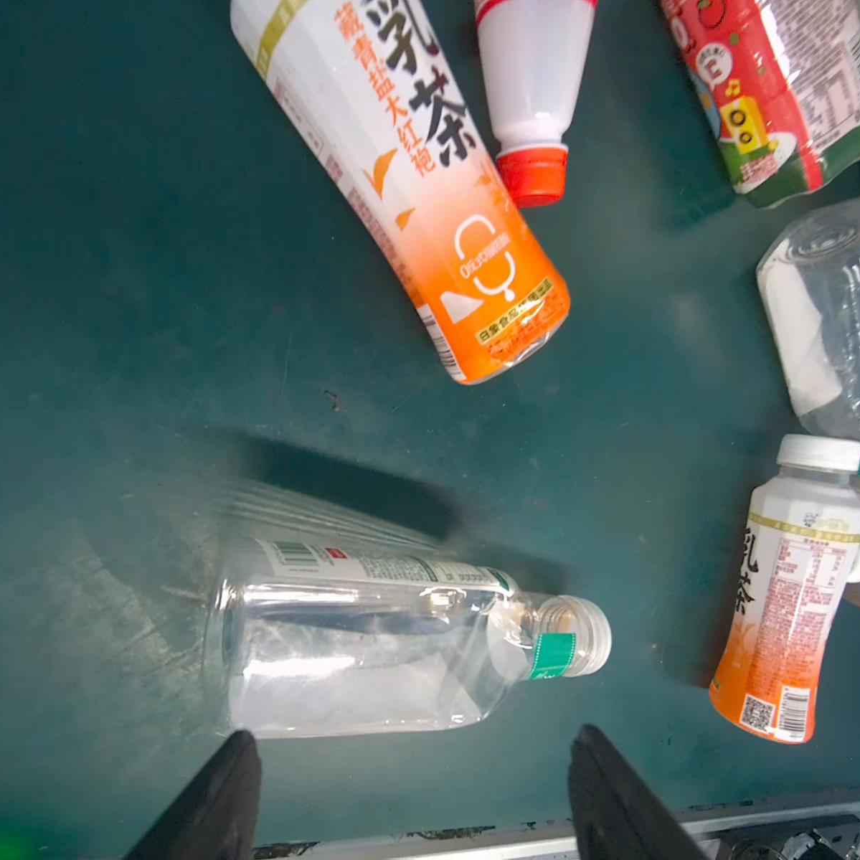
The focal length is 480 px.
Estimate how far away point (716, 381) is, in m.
0.31
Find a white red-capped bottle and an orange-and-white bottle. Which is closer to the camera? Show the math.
White red-capped bottle: at (534, 33), depth: about 18.4 cm
Orange-and-white bottle: at (806, 521), depth: about 29.1 cm
Depths: 18.4 < 29.1
Closer to the camera: white red-capped bottle
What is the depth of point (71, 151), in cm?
17.2
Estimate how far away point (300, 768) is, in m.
0.25
